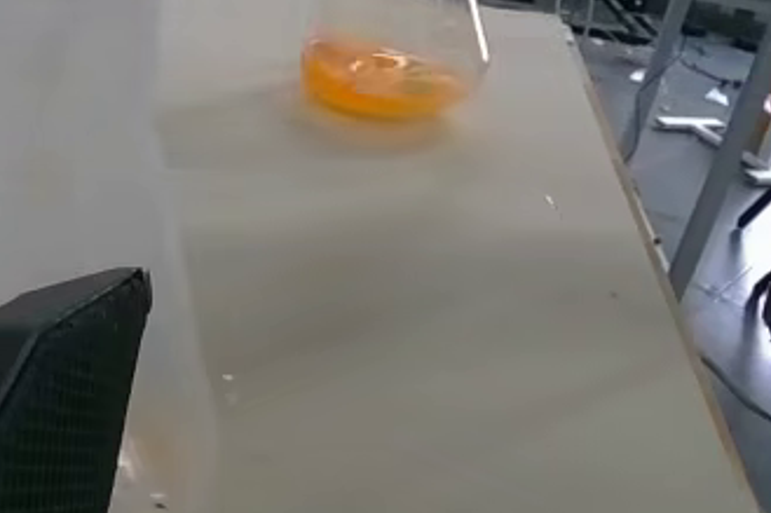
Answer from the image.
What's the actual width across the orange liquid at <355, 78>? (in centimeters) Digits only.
3.6

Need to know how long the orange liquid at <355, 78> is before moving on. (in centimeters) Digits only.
8.2

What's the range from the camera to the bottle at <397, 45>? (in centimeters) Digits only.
45.1

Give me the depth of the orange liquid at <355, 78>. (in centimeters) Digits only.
45.9

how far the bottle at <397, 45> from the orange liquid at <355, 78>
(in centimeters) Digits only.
2.7

